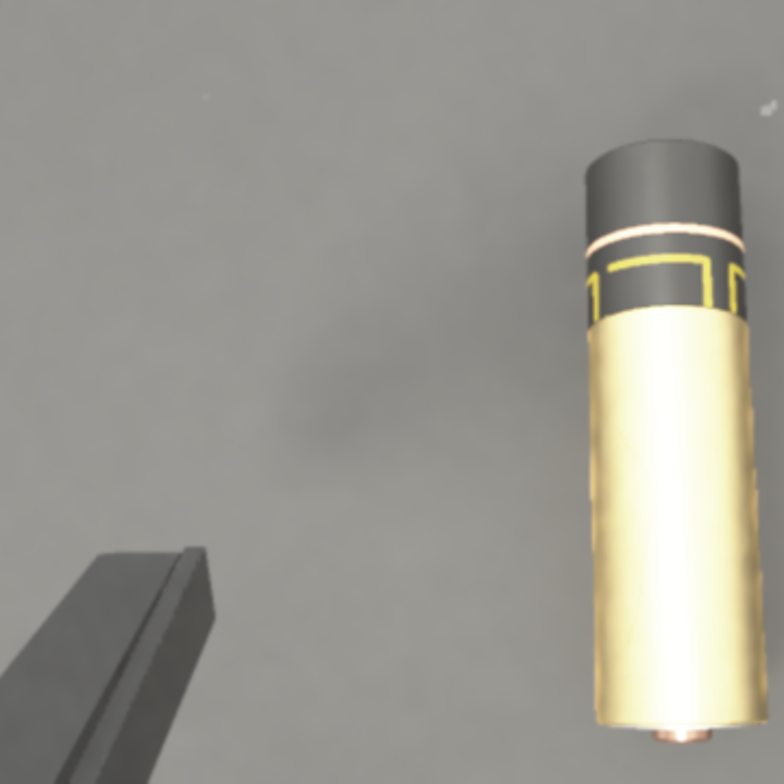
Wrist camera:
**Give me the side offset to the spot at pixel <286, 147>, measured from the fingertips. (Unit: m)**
0.038 m left

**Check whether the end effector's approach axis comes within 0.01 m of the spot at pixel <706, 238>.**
no

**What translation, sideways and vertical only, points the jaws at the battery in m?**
0.000 m right, 0.011 m up

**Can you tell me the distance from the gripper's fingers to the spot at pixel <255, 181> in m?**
roughly 0.062 m

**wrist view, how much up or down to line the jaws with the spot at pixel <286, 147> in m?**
0.026 m up

